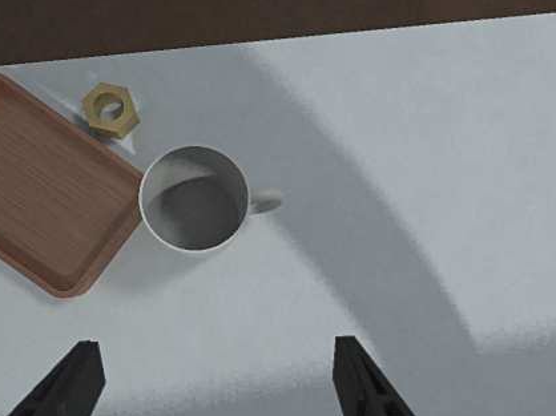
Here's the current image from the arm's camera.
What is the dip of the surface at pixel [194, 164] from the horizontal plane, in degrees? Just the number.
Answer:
90
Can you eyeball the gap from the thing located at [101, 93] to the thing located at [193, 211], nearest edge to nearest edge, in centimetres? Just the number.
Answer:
6.1
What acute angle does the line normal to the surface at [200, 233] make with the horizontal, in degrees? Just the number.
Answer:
90
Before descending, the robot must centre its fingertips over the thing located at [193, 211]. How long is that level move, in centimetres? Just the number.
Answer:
7.7
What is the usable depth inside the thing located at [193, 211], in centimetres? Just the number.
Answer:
8.8
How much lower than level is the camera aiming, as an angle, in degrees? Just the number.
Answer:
77
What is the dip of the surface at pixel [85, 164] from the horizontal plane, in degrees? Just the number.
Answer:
0
